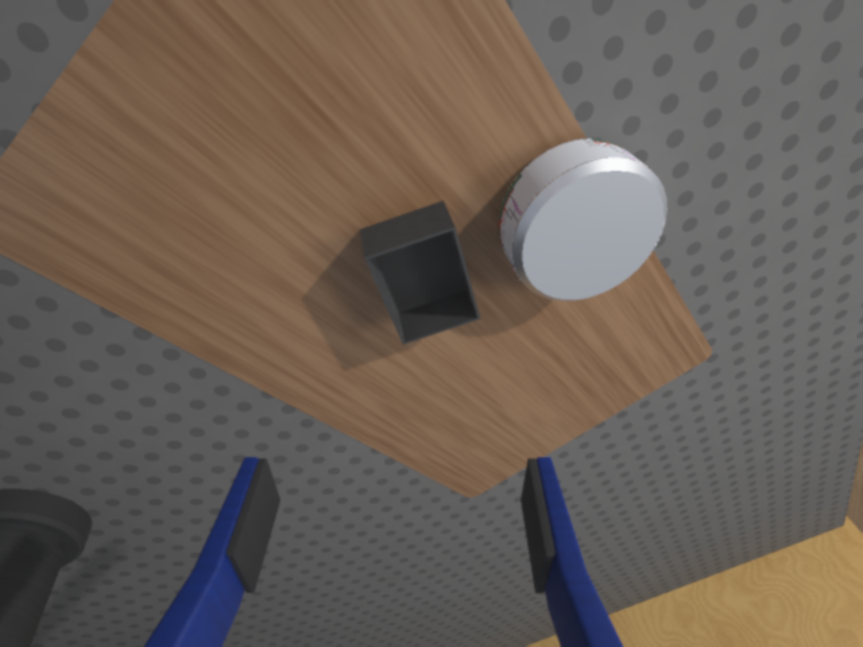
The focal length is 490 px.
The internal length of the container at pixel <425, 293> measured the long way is 6.1 centimeters.
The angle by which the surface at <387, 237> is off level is 90 degrees.
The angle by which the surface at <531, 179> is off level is 90 degrees.
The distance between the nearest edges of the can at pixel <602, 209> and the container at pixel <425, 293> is 2.4 centimeters.
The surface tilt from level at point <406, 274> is 0 degrees.
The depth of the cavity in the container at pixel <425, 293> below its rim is 2.8 centimeters.
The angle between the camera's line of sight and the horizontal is 49 degrees.
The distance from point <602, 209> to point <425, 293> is 11.2 centimeters.
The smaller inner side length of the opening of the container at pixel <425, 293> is 4.5 centimeters.
